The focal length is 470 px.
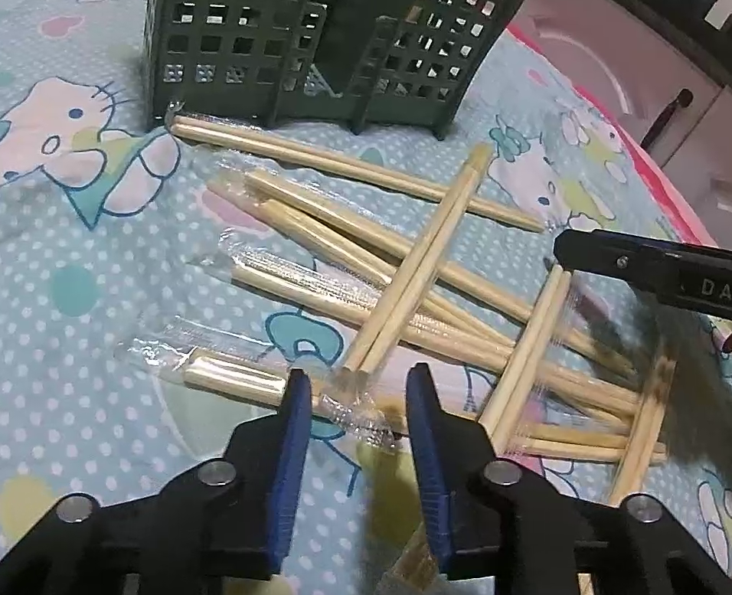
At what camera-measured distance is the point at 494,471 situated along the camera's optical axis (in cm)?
7.7

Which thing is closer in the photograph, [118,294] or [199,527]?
[199,527]

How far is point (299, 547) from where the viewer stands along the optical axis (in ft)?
0.354

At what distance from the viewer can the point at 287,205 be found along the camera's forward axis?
177 millimetres

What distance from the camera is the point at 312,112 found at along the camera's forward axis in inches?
8.71

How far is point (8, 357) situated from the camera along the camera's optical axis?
103mm

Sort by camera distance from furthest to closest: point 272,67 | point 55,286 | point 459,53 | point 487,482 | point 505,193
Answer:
point 505,193 → point 459,53 → point 272,67 → point 55,286 → point 487,482

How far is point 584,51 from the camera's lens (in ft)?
1.873

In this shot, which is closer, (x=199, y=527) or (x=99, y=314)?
(x=199, y=527)

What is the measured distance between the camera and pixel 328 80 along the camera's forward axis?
0.222 m

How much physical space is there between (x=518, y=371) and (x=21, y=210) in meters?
0.181

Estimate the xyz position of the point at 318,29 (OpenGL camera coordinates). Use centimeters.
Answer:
(-2.0, 11.6, -18.1)

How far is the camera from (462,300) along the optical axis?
184 mm

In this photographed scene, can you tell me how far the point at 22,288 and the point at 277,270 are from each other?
8.6 centimetres

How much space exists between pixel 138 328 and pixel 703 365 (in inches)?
11.39

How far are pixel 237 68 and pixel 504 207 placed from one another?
149 mm

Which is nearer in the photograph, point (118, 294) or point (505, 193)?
point (118, 294)

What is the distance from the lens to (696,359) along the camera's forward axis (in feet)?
0.751

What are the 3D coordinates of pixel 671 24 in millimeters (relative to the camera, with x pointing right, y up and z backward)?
(395, 340, -431)

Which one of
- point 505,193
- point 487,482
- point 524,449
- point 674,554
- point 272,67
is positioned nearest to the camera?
point 674,554

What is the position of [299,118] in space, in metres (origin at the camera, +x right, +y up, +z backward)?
(-0.033, 0.089, -0.221)

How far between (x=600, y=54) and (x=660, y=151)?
0.169m

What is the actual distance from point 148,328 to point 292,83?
0.135m
